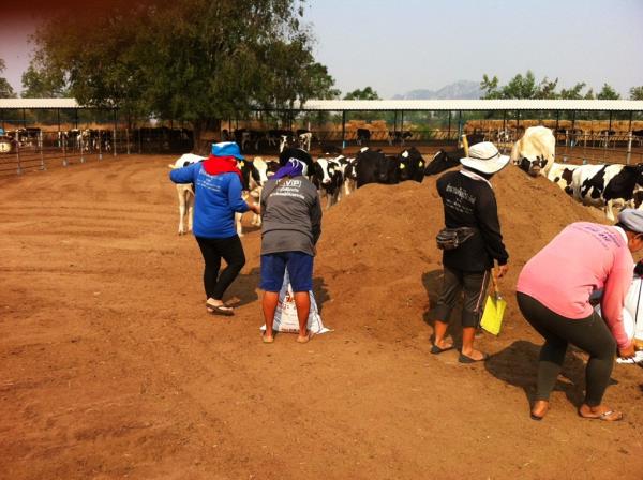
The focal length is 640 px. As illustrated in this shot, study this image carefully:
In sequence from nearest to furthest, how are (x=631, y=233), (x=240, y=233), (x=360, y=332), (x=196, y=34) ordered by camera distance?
(x=631, y=233)
(x=360, y=332)
(x=240, y=233)
(x=196, y=34)

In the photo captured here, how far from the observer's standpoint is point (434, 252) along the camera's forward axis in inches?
332

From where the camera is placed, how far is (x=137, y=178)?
931 inches

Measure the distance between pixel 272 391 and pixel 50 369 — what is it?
2.04 m

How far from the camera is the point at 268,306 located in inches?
247

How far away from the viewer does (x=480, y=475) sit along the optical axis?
406 centimetres

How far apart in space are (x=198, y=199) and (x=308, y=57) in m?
29.4

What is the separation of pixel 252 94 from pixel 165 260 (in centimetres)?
2451

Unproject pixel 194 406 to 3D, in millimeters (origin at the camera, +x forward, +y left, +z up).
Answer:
(4949, 977, -1283)

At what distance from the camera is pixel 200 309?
7.61 metres

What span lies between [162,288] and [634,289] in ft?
18.7

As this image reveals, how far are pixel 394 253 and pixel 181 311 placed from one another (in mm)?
2862

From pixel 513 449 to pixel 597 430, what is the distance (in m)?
0.76

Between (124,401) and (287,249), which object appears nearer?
(124,401)

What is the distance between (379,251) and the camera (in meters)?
8.62

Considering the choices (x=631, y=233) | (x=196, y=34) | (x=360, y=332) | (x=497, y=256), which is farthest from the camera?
(x=196, y=34)

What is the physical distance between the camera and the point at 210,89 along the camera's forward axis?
103ft

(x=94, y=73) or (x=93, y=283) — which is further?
(x=94, y=73)

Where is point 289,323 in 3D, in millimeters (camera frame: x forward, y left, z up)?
(6637, 326, -857)

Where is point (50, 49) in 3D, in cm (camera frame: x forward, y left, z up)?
(3130, 1317, 926)

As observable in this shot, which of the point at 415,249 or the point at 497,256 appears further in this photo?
the point at 415,249

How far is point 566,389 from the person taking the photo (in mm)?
5402

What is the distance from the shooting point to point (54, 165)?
26.6m
